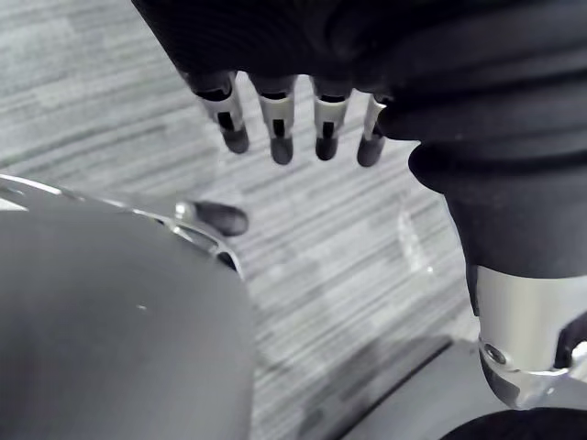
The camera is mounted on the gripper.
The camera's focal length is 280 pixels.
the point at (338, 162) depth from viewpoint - 26.8 inches
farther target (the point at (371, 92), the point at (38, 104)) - the point at (38, 104)
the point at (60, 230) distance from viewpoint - 7.3 inches
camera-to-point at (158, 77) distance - 22.1 inches
